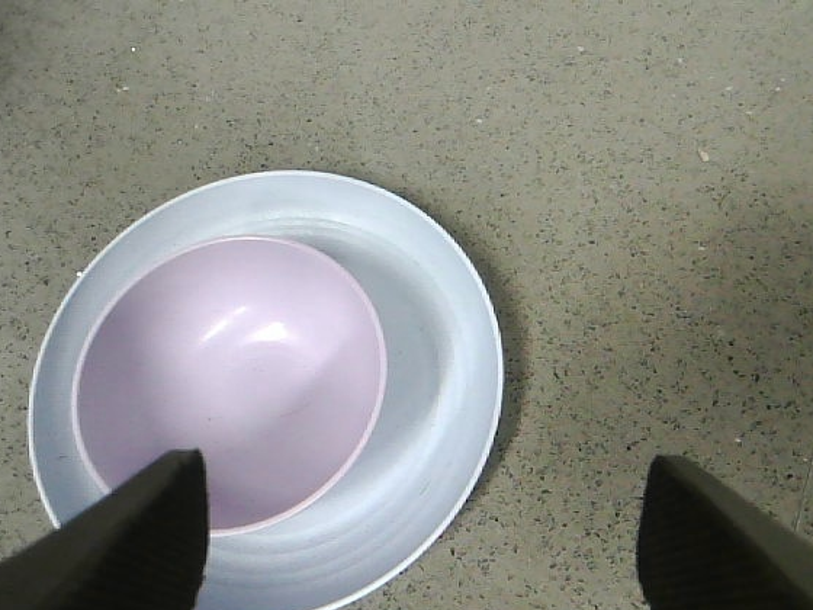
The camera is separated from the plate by 30.9 cm.
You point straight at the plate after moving 5.9 cm left and 13.9 cm down.
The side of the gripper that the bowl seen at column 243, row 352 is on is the left.
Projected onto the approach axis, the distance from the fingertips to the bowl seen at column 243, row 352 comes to 23.0 cm.
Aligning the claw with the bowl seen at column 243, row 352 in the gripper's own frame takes 9.1 cm left and 7.0 cm down.
